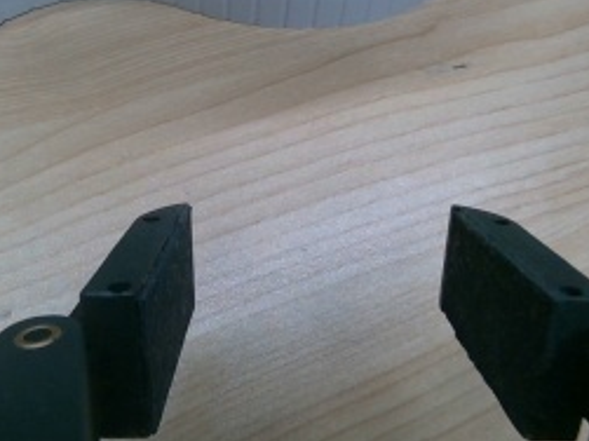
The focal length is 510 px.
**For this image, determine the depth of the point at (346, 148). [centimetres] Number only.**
15.5

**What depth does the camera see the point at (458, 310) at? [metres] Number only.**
0.095

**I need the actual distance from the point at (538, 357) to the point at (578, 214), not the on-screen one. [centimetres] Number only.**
9.6

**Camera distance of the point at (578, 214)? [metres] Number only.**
0.152

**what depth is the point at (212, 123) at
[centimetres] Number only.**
15.4

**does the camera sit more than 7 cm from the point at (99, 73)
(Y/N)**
Y

